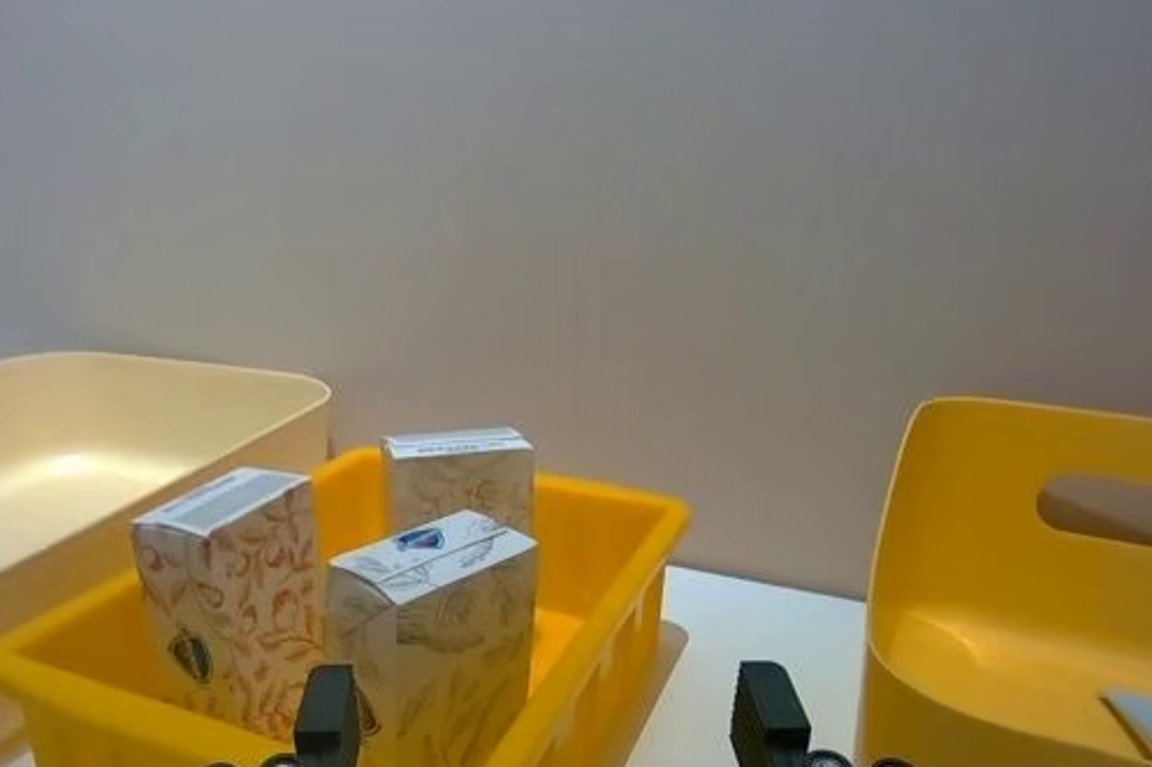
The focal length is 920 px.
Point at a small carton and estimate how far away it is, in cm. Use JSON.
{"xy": [429, 610], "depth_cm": 27.0}
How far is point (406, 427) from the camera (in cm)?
56.9
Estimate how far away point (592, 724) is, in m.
0.34
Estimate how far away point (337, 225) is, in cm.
53.7
